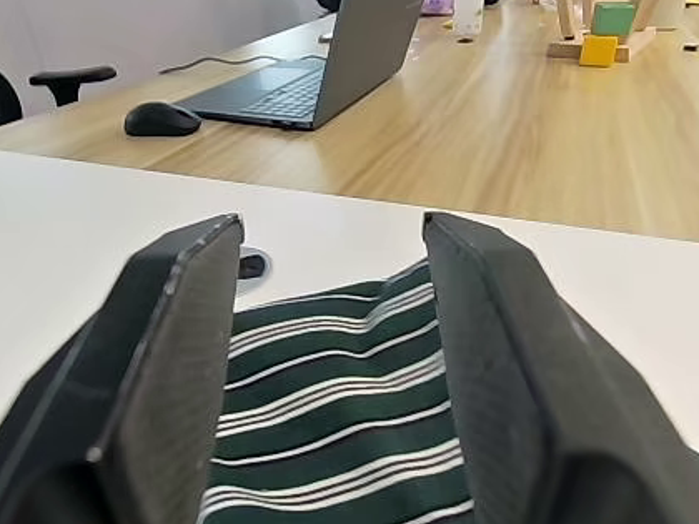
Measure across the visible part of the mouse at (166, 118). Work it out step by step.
Actual size ≈ 9.0 cm
Endpoints: (125, 118), (200, 118)
Size in the image = 200 − 125 = 75 px
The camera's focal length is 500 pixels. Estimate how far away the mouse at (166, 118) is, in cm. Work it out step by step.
Depth = focal length × actual size ÷ size in the image = 500 × 9.0 ÷ 75 = 60.0 cm
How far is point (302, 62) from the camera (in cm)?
92.1
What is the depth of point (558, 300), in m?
0.065
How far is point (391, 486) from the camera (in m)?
0.183
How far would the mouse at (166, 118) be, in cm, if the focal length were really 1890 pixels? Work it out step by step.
Depth = focal length × actual size ÷ size in the image = 1890 × 9.0 ÷ 75 = 226.8 cm
